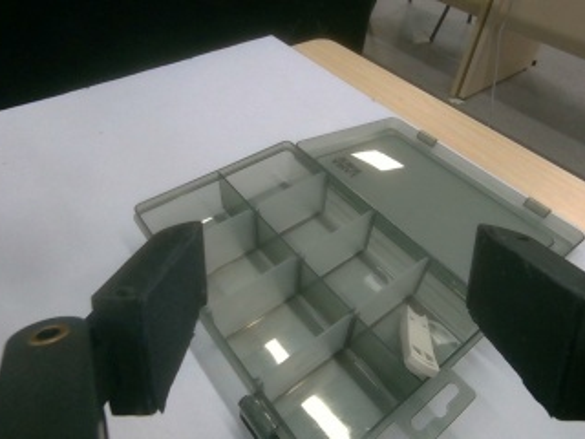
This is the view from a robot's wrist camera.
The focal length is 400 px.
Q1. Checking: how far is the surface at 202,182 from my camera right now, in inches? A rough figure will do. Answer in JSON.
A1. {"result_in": 11}

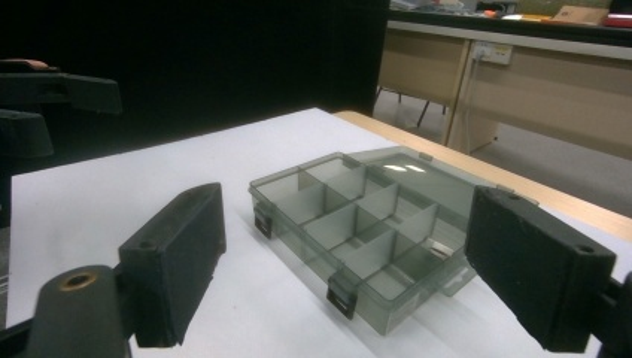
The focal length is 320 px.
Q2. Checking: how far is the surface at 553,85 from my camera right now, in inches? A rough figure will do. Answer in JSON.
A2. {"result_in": 52}

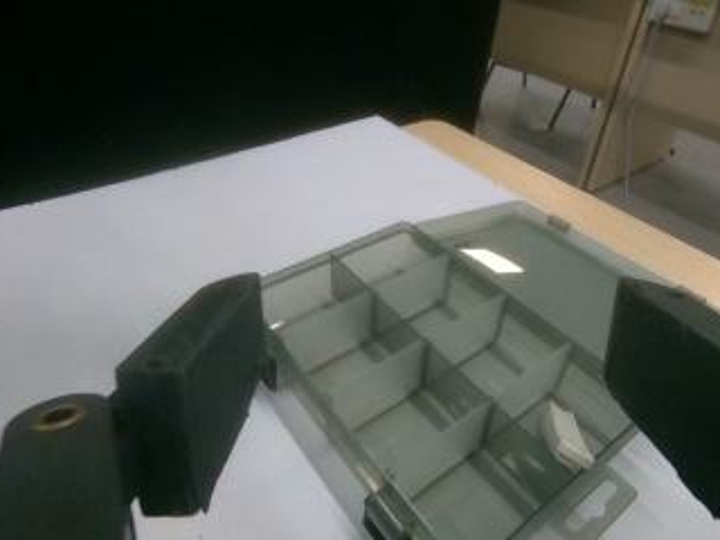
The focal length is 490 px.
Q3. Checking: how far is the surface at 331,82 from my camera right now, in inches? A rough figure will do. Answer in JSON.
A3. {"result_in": 37}

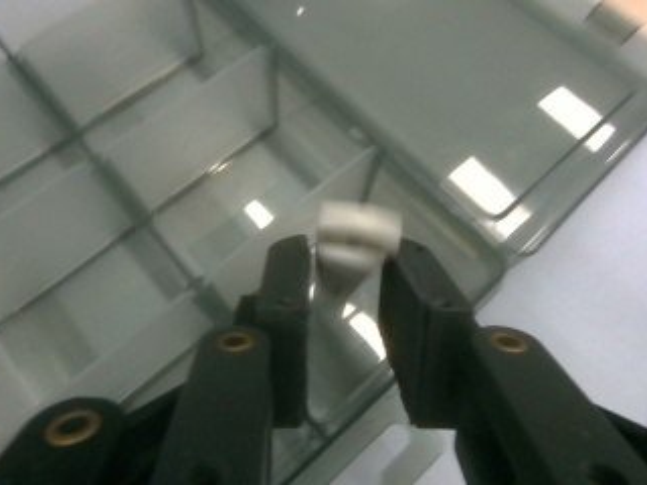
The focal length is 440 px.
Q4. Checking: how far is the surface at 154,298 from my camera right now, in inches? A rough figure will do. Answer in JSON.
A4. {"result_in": 6}

